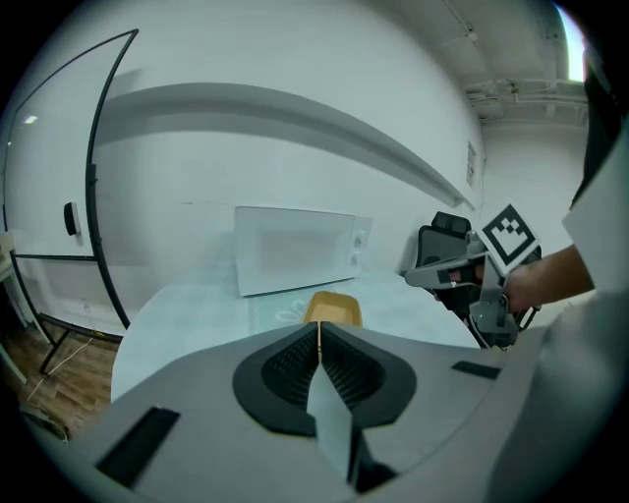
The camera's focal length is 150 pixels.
Q: Between the spot at (220, 170) and the yellow container at (331, 307), what's the distance (mm)? Digits only.
A: 730
Q: Which is further into the scene, the spot at (220, 170) or the spot at (228, 293)?
A: spot at (220, 170)
Q: Range to the spot at (434, 305) (mm)? Digits only.
A: 454
Q: What is the depth value of the yellow container at (331, 307) (mm)? Digits only.
A: 391
Q: Which is nearest the camera out of the spot at (323, 186) and the spot at (209, 291)?
A: spot at (209, 291)
Q: How far away from the viewer does the spot at (231, 256) sit (mm)? Digits only.
A: 631
Q: Where along the depth axis is the spot at (342, 296), counting from the camera (mm)? Digits only.
A: 386
Q: Based on this photo, what's the distance between the spot at (231, 256) and the spot at (434, 305) (mm)? Digits only.
A: 874
